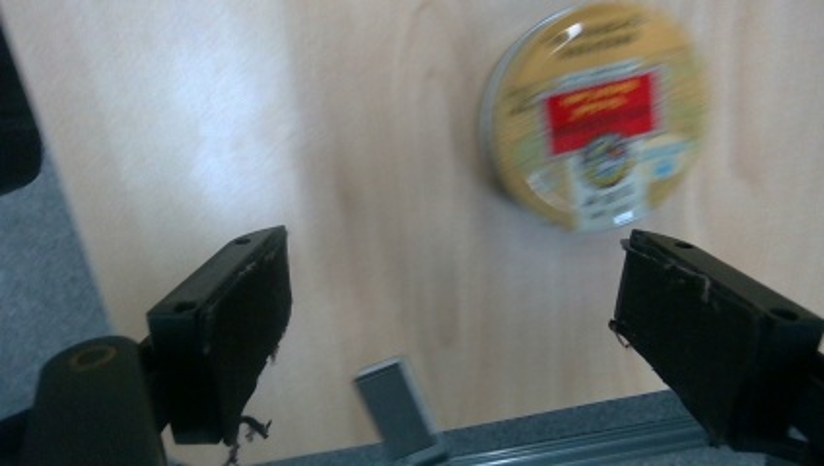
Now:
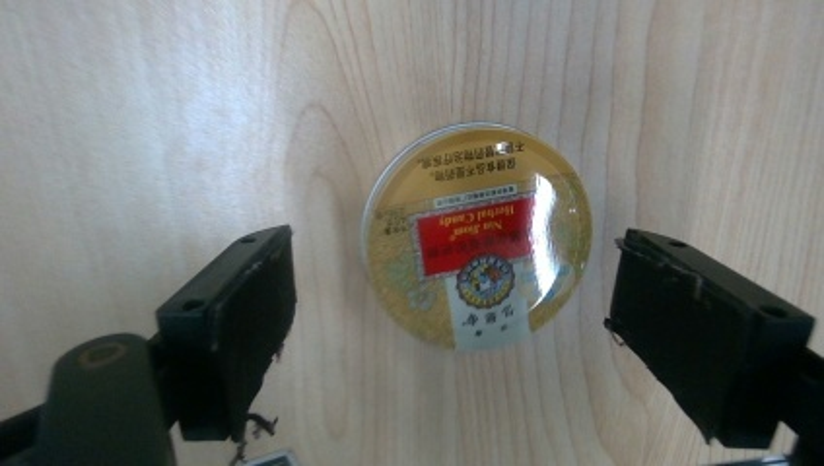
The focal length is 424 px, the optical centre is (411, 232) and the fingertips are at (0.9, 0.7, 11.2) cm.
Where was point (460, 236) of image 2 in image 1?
[586, 114]
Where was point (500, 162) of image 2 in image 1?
[624, 35]
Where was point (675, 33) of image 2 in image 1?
out of view
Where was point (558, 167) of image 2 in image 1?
[681, 39]
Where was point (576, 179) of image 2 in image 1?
[697, 51]
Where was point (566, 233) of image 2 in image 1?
[686, 108]
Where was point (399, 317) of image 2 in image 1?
[525, 199]
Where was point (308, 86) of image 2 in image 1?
out of view
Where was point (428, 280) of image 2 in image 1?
[554, 160]
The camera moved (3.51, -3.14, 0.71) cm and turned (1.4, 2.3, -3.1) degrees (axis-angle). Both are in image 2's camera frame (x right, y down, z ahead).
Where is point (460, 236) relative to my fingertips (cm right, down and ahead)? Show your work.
In image 1: (586, 114)
Lens distortion: small
Corrected for the turn = (586, 114) rotated by (-1.4, -2.3, 3.1) degrees = (571, 136)
Shift in x = 571 - 460 = 111 px
Pixels from centre = 571 - 411 = 160 px
Depth = (focal length * move right - pixels from centre * move ahead) / shift = (424 * 3.51 - 160 * 0.71) / 111 = (1488.24 - 113.6) / 111 = 1374.64 / 111 = 12.4 cm
Right of the camera = (x - centre x) * depth / focal length = (460 - 411) * 12.4 / 424 = 1.4 cm
Down from the camera = (y - centre y) * depth / focal length = (236 - 232) * 12.4 / 424 = 0.1 cm
From the fingertips = (right, down, depth) - fingertips = (1.4, 0.1, 12.4) - (0.9, 0.7, 11.2) = (0.5, -0.6, 1.2) cm
Between the fingers? maybe
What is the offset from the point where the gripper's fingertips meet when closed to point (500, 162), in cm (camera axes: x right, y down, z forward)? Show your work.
In image 1: (624, 35)
Lens distortion: small
Corrected for the turn = (624, 35) rotated by (-1.4, -2.3, 3.1) degrees = (611, 62)
Shift in x = 611 - 500 = 111 px
Pixels from centre = 611 - 411 = 200 px
Depth = (focal length * move right - pixels from centre * move ahead) / shift = (424 * 3.51 - 200 * 0.71) / 111 = (1488.24 - 142) / 111 = 1346.24 / 111 = 12.1 cm
Right of the camera = (x - centre x) * depth / focal length = (500 - 411) * 12.1 / 424 = 2.5 cm
Down from the camera = (y - centre y) * depth / focal length = (162 - 232) * 12.1 / 424 = -2.0 cm
From the fingertips = (right, down, depth) - fingertips = (2.5, -2.0, 12.1) - (0.9, 0.7, 11.2) = (1.6, -2.7, 0.9) cm
Between the fingers? no
